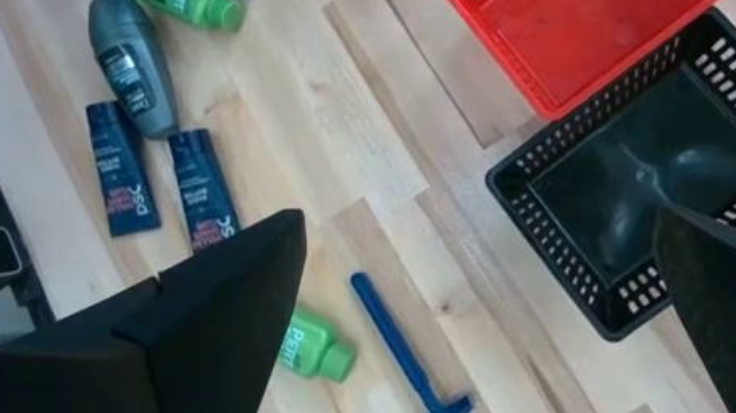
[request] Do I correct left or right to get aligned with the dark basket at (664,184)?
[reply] From the hand's current position, the dark basket at (664,184) is to the right.
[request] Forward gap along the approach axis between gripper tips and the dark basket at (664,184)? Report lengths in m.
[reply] The along-axis distance from the fingertips to the dark basket at (664,184) works out to 0.197 m.
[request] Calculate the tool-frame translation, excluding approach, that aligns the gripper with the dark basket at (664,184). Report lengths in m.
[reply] To center the dark basket at (664,184) on the tool axis, the gripper moves 0.124 m right and 0.078 m down.
